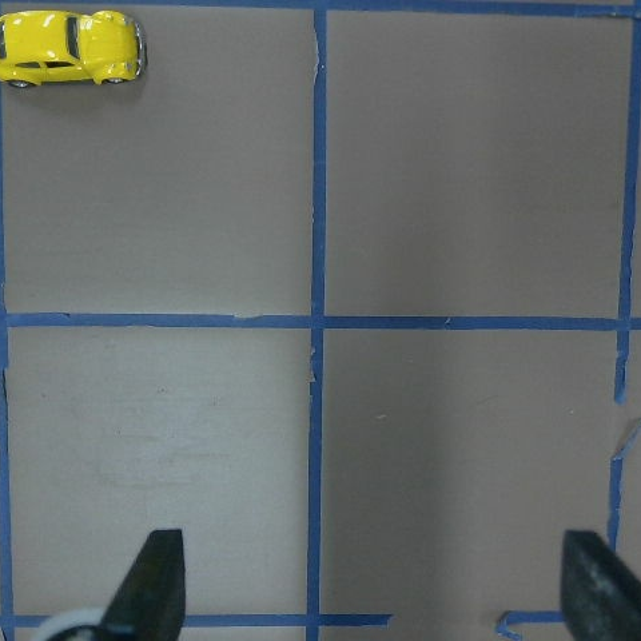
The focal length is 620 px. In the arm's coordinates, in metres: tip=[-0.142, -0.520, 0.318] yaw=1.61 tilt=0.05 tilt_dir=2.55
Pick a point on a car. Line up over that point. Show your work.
Car: at (30, 47)
Where the gripper would land: (323, 369)
Gap right in the image ≈ -0.201 m
Gap up in the image ≈ 0.234 m
Image right, in the arm's axes = (cos(yaw), sin(yaw)) = (cos(1.61), sin(1.61)) = (-0.039, 0.999)
Image up, in the arm's axes = (-sin(yaw), cos(yaw)) = (-0.999, -0.039)
Move = gap right · image right + gap up · image up = -0.201 · (-0.039, 0.999) + 0.234 · (-0.999, -0.039) = (-0.226, -0.210) m
New position = tip + move = (-0.142, -0.520) + (-0.226, -0.210) = (-0.368, -0.730) m
Distance to move = √((-0.226)² + (-0.210)²) = 0.309 m
Lined up before the move (within 0.02 m)? 0.309 ≥ 0.02, so no
